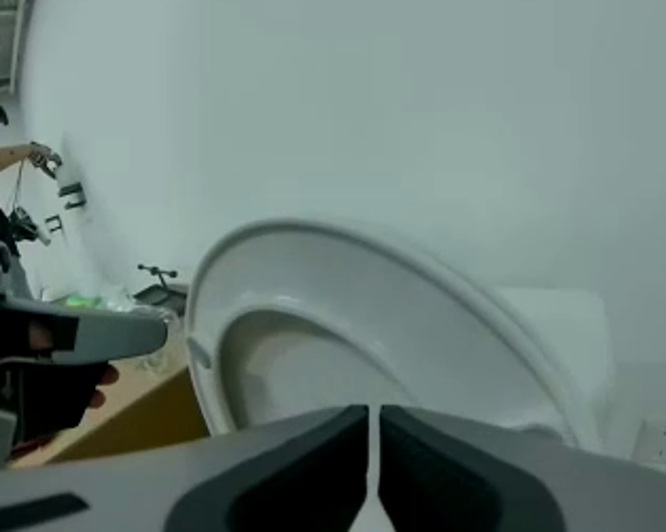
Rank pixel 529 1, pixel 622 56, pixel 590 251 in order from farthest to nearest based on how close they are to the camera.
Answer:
pixel 590 251 > pixel 529 1 > pixel 622 56

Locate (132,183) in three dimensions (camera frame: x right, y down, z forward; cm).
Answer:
(-57.0, -22.4, 82.4)

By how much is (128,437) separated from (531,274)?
52.0 cm

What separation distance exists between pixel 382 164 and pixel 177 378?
38.9 cm

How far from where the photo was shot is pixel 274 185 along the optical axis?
48.7 centimetres

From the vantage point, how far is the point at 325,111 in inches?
15.02

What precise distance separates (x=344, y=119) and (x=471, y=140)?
6.27 inches

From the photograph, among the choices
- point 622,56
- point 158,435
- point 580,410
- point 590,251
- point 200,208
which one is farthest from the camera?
point 200,208

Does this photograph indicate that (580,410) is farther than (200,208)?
No

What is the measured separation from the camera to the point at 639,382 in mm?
265

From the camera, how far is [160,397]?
392 mm

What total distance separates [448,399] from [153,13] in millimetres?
843

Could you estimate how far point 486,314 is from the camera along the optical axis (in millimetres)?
125

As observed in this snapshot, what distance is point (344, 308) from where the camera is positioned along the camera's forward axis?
17.1cm

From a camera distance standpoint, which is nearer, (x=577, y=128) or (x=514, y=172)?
(x=577, y=128)

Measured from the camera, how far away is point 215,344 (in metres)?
0.282

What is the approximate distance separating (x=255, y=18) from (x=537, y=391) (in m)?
0.535

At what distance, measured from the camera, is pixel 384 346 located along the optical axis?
0.526 feet

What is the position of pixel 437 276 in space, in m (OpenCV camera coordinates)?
(0.046, 0.005, 0.135)

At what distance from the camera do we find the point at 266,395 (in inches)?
10.11

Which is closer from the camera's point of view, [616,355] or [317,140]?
[616,355]

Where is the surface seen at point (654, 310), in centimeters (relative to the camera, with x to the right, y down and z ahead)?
(32.7, 5.2, 23.4)

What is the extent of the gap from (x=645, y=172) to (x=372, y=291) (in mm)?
279
